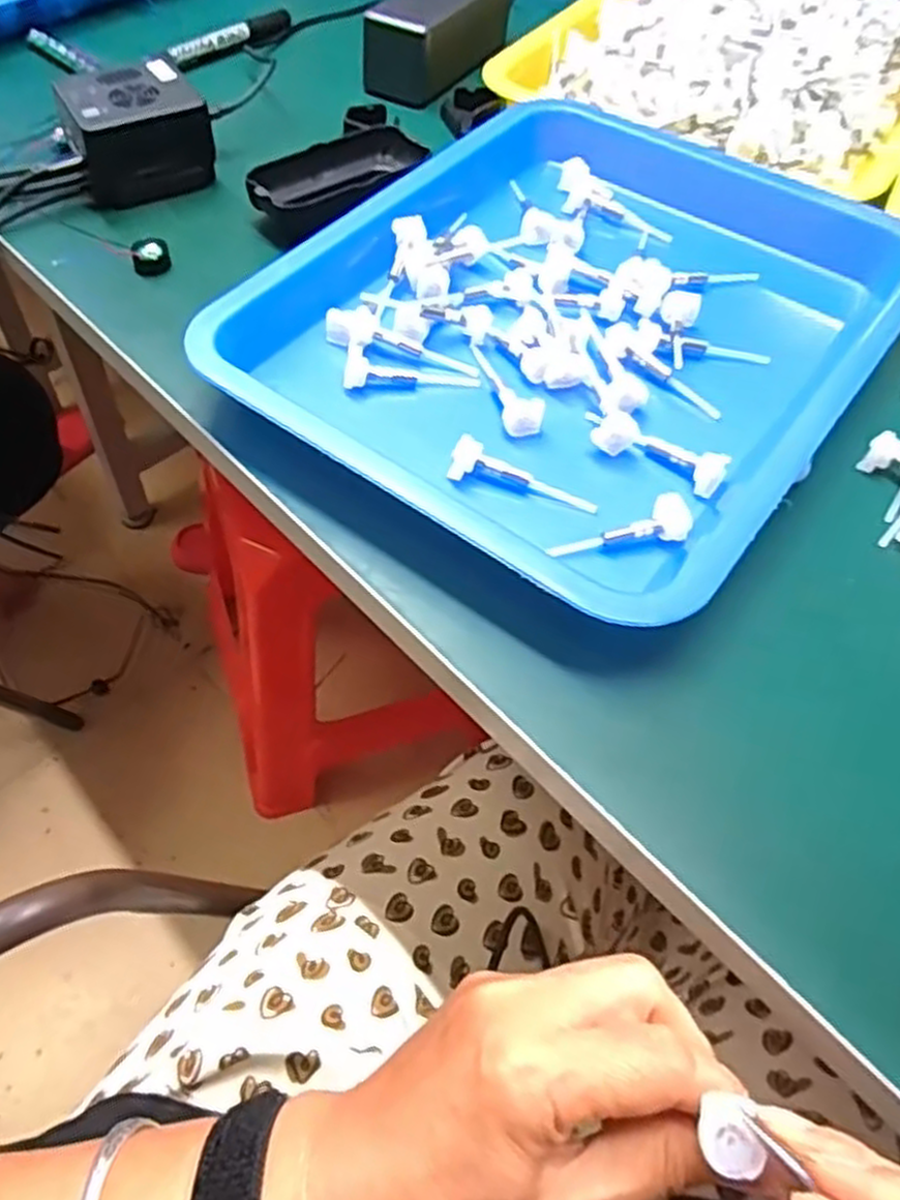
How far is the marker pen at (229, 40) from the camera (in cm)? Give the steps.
Edges: (170, 61), (291, 21)
True size parallel to the image plane ≈ 9.8 cm
Size in the image = √((291 - 170)² + (61 - 21)²) = 127 px
Focal length ≈ 790 px
Depth = focal length · true size / size in the image = 790 · 9.8 / 127 = 61.0 cm
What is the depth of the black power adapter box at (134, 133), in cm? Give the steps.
Edges: (70, 142), (208, 108)
True size parallel to the image plane ≈ 8.8 cm
Size in the image = √((208 - 70)² + (142 - 108)²) = 142 px
Depth = focal length · true size / size in the image = 790 · 8.8 / 142 = 49.0 cm
